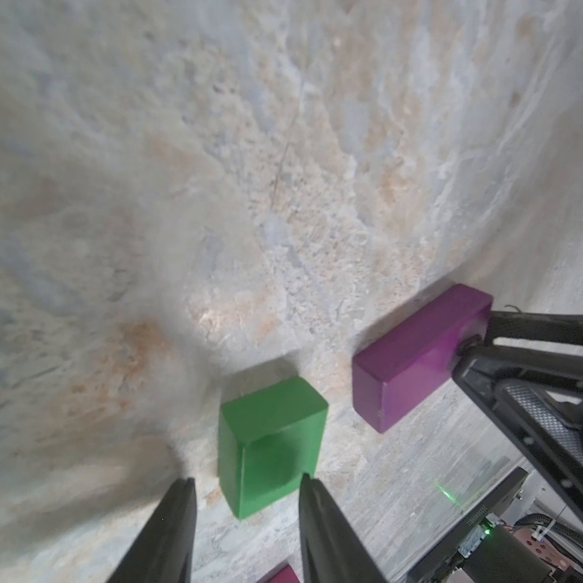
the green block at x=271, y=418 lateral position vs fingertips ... right 0.2 inches
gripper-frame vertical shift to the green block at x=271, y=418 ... up 0.9 inches
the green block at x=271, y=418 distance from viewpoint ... 3.4 inches
